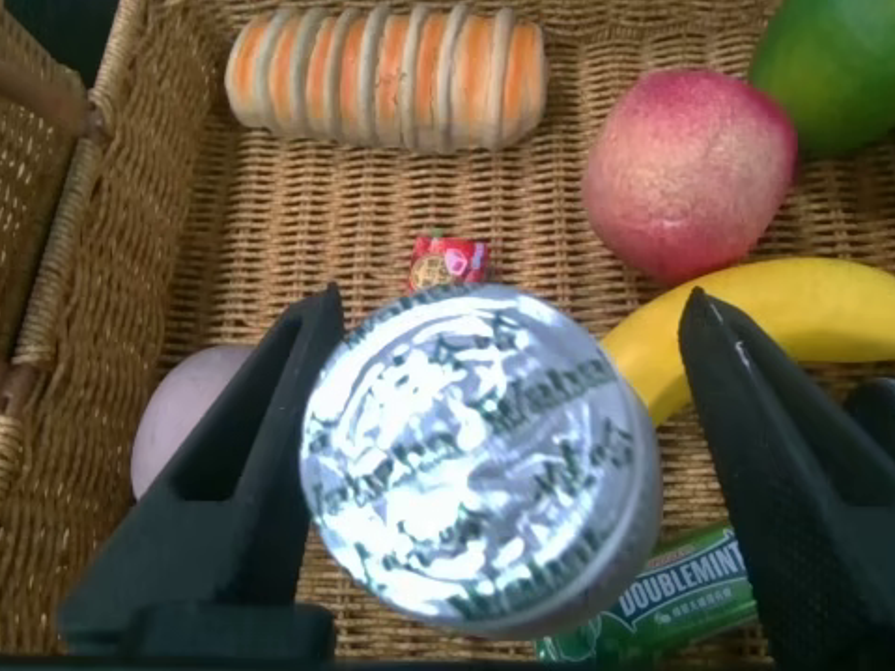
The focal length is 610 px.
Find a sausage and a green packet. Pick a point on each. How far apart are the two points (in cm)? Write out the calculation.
Sausage: pixel (421, 81), depth ≈ 25.3 cm
Green packet: pixel (686, 602), depth ≈ 18.6 cm
Offset across the image ≈ 20.8 cm
Depth offset = 25.3 − 18.6 = 6.7 cm
Total distance = √(offset across the image² + depth offset²) = √(20.8² + 6.7²) = 21.9 cm
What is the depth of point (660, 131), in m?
0.20
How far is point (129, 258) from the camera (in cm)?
24.1
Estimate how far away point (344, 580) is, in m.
0.22
